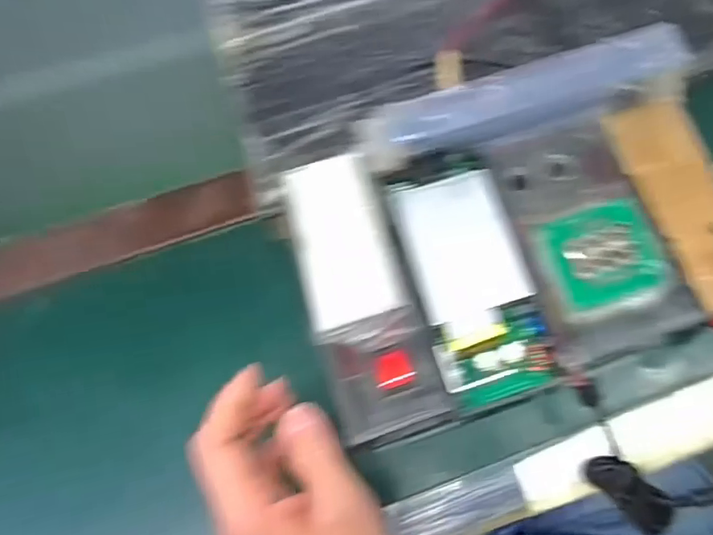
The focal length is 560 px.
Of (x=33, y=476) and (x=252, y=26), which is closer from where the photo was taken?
(x=252, y=26)

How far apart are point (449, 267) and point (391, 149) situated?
0.318 ft

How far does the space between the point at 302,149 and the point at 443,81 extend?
0.418ft

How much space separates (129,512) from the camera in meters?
0.635

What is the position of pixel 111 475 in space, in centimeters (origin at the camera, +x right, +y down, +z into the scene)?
(-24.1, 21.6, 63.5)

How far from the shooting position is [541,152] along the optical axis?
37.9 centimetres

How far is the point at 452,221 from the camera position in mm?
343

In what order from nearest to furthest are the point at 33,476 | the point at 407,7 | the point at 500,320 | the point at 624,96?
the point at 500,320 → the point at 624,96 → the point at 407,7 → the point at 33,476

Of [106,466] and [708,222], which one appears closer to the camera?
[708,222]

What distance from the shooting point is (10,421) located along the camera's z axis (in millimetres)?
586

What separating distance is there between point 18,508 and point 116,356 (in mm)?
154

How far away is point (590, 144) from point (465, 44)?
0.156 m

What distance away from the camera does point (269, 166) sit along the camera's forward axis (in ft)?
1.568

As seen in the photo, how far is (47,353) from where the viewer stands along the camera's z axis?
0.605m

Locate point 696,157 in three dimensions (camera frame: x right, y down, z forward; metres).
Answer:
(0.244, -0.079, 0.358)

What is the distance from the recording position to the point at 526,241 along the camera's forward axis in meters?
0.363

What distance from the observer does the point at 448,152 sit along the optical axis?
37.6 cm

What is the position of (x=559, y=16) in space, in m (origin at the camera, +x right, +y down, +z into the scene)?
(0.183, -0.223, 0.472)

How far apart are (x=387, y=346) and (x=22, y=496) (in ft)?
1.379

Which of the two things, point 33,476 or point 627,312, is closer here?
point 627,312

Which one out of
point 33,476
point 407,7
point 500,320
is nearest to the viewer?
point 500,320

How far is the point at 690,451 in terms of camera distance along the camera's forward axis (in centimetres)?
36.7

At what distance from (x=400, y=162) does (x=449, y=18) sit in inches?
7.49
